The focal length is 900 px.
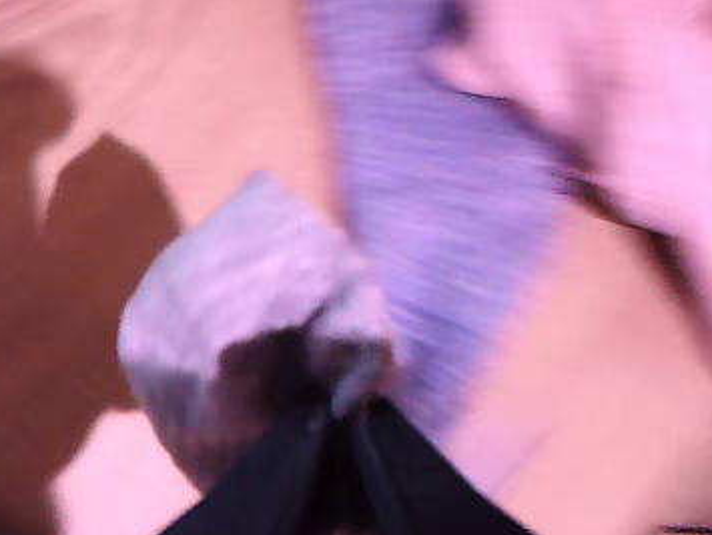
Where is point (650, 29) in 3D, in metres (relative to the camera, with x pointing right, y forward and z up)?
(0.109, 0.338, 0.089)

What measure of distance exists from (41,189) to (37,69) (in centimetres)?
4.4

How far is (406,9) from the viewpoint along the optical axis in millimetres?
348

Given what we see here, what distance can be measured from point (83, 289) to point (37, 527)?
0.078 m

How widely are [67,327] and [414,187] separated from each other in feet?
0.447

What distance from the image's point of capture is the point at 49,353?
11.84 inches

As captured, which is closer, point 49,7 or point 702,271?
point 49,7

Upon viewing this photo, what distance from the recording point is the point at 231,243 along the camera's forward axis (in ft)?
0.453

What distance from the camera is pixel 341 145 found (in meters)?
0.340

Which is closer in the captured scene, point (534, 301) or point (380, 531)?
point (380, 531)

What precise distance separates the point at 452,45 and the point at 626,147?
0.075 m

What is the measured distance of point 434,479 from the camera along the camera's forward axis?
0.101 m

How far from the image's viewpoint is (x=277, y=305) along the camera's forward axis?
132 mm

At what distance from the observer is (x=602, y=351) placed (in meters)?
0.367

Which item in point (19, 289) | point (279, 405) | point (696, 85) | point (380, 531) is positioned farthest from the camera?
point (696, 85)

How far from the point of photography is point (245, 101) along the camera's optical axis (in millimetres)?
337

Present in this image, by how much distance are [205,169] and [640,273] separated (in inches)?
7.20

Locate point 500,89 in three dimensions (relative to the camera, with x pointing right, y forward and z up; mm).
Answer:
(54, 338, 67)

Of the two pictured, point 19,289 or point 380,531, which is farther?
point 19,289

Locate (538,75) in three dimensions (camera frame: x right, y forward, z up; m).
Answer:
(0.065, 0.323, 0.068)

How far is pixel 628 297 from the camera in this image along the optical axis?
376 mm

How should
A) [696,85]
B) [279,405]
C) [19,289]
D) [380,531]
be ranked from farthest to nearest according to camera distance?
[696,85]
[19,289]
[279,405]
[380,531]

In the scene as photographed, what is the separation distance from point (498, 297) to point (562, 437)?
60 mm
